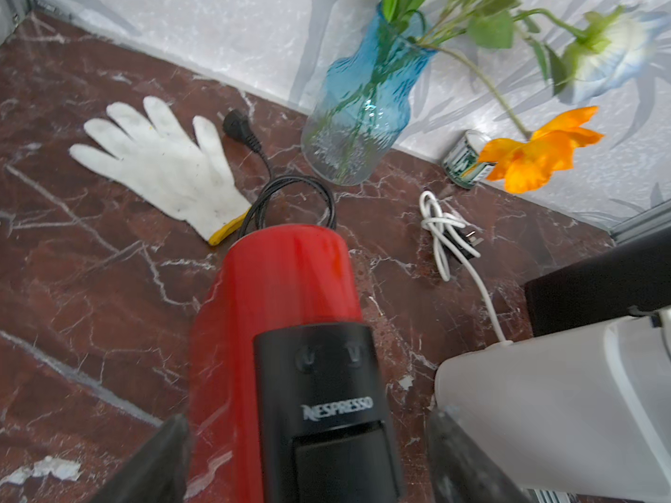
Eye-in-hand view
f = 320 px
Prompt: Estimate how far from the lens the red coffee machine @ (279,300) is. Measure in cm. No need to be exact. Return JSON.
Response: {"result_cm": 16}

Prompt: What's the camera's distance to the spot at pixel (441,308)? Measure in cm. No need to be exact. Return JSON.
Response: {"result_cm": 46}

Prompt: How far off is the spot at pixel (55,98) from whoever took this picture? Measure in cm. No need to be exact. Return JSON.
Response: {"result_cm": 34}

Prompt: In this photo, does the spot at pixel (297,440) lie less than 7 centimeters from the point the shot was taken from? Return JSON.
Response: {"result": false}

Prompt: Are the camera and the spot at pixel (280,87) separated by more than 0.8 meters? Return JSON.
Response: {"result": false}

